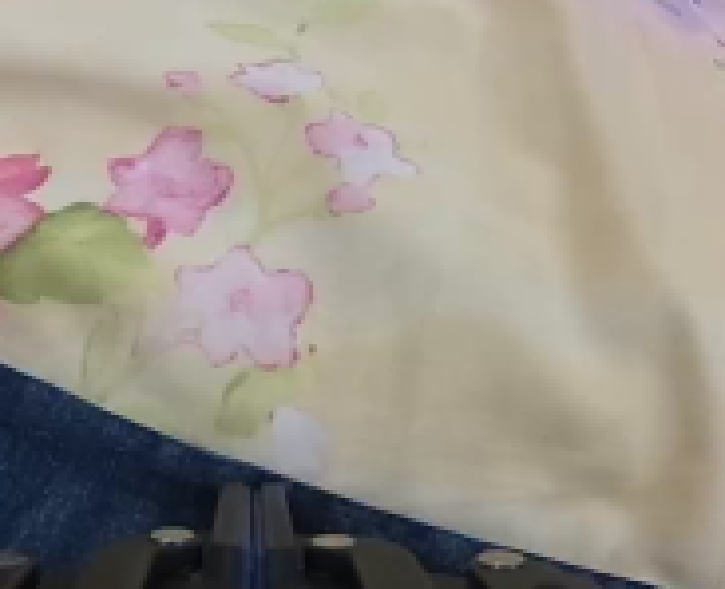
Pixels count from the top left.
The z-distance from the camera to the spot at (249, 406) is 16.2 centimeters.
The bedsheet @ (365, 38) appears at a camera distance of 23.2 centimeters.
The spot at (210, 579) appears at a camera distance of 9.2 centimeters.
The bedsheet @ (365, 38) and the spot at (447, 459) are 13.6 centimeters apart.
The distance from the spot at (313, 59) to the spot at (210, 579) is 16.9 centimeters.
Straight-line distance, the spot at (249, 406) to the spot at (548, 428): 6.5 centimeters.
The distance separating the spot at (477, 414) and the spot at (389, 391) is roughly 2.0 centimeters.
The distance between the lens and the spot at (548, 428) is 16.5 centimeters.
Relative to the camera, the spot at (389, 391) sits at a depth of 16.7 centimeters.
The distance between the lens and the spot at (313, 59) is 22.3 centimeters.
